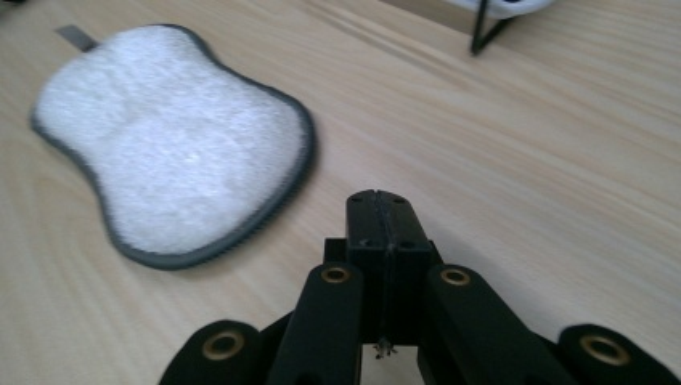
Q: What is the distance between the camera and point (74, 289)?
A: Estimated at 5.8 inches.
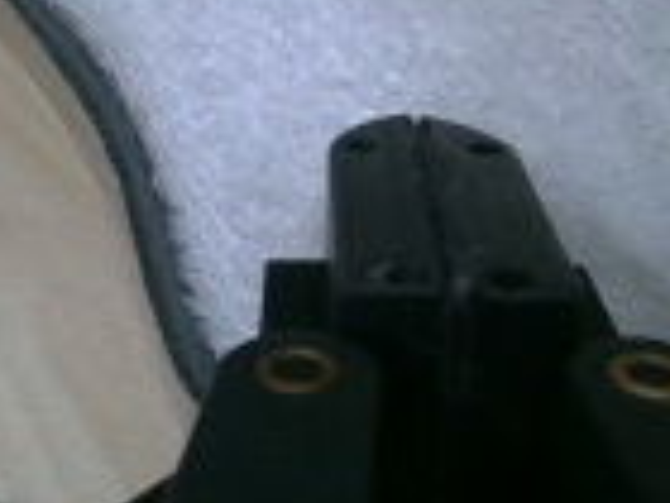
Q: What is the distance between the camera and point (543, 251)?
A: Estimated at 3.1 inches.
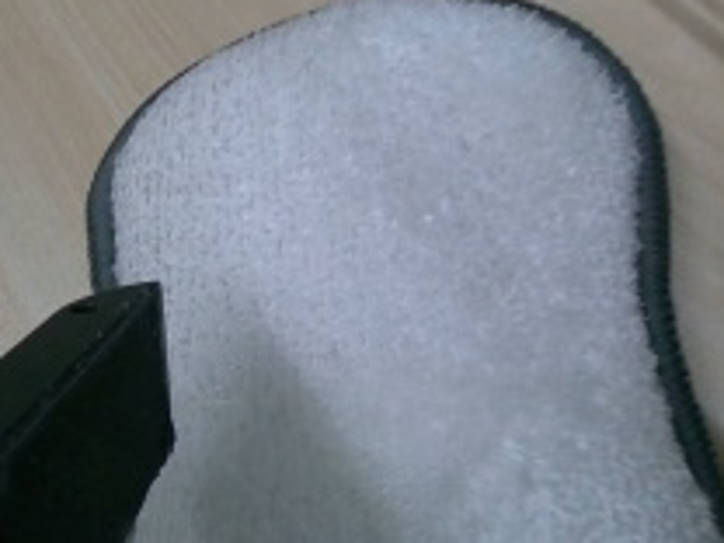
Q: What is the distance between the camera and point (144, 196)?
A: Estimated at 5.5 inches.
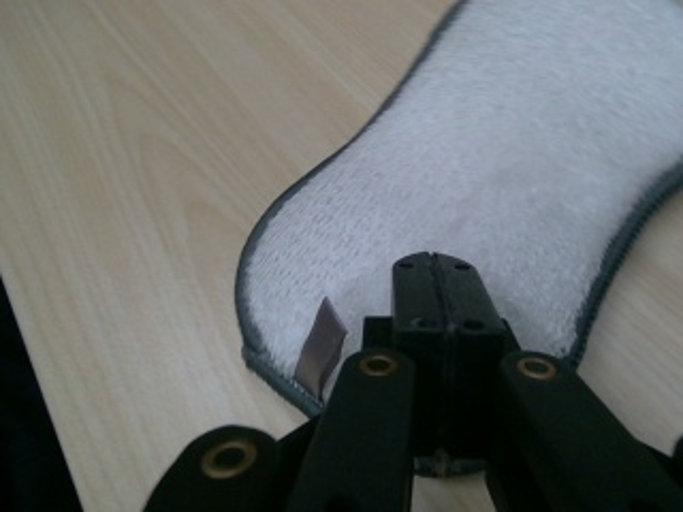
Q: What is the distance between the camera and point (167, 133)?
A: Estimated at 7.4 inches.
